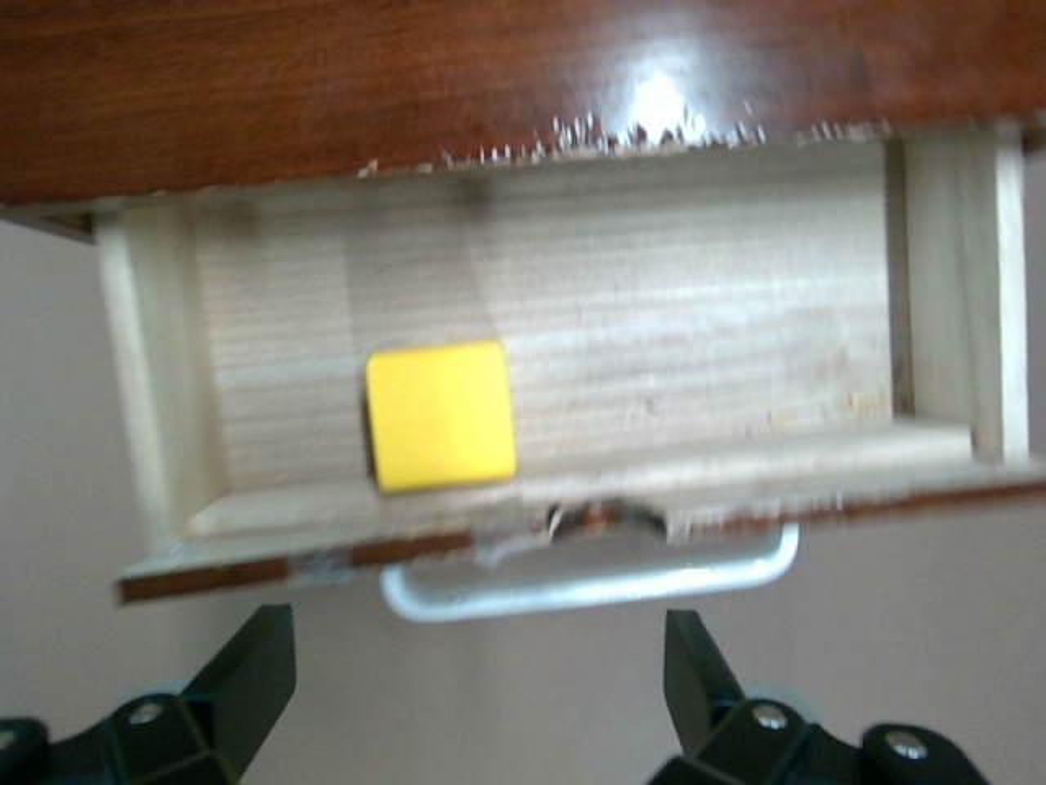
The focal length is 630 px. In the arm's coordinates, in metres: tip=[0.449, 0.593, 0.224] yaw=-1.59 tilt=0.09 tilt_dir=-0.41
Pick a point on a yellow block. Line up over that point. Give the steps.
Yellow block: at (437, 401)
Where the gripper would land: (488, 566)
Error right in the image ~ -0.018 m
Error up in the image ~ 0.056 m
Image right, in the arm's axes = (cos(yaw), sin(yaw)) = (cos(-1.59), sin(-1.59)) = (-0.019, -1.000)
Image up, in the arm's axes = (-sin(yaw), cos(yaw)) = (1.000, -0.019)
Move = error right * image right + error up * image up = -0.018 * (-0.019, -1.000) + 0.056 * (1.000, -0.019) = (0.056, 0.017) m
Target = tip + move = (0.449, 0.593) + (0.056, 0.017) = (0.505, 0.610) m
Length of the move = sqrt(0.056**2 + 0.017**2) = 0.059 m
Lined up before moving (within 0.02 m)? 0.059 >= 0.02, so no
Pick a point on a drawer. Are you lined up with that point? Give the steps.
Drawer: at (754, 336)
Where the gripper would land: (488, 566)
Error right in the image ~ 0.113 m
Error up in the image ~ 0.081 m
Image right, in the arm's axes = (cos(yaw), sin(yaw)) = (cos(-1.59), sin(-1.59)) = (-0.019, -1.000)
Image up, in the arm's axes = (-sin(yaw), cos(yaw)) = (1.000, -0.019)
Move = error right * image right + error up * image up = 0.113 * (-0.019, -1.000) + 0.081 * (1.000, -0.019) = (0.079, -0.115) m
Target = tip + move = (0.449, 0.593) + (0.079, -0.115) = (0.528, 0.478) m
Length of the move = sqrt(0.079**2 + (-0.115)**2) = 0.140 m
Lined up (within 0.02 m)? 0.140 >= 0.02, so no
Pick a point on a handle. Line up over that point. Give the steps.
Handle: at (692, 573)
Where the gripper would land: (488, 566)
Error right in the image ~ 0.079 m
Error up in the image ~ -0.014 m
Image right, in the arm's axes = (cos(yaw), sin(yaw)) = (cos(-1.59), sin(-1.59)) = (-0.019, -1.000)
Image up, in the arm's axes = (-sin(yaw), cos(yaw)) = (1.000, -0.019)
Move = error right * image right + error up * image up = 0.079 * (-0.019, -1.000) + (-0.014) * (1.000, -0.019) = (-0.016, -0.079) m
Target = tip + move = (0.449, 0.593) + (-0.016, -0.079) = (0.433, 0.514) m
Length of the move = sqrt((-0.016)**2 + (-0.079)**2) = 0.081 m
Lined up before moving (within 0.02 m)? 0.081 >= 0.02, so no
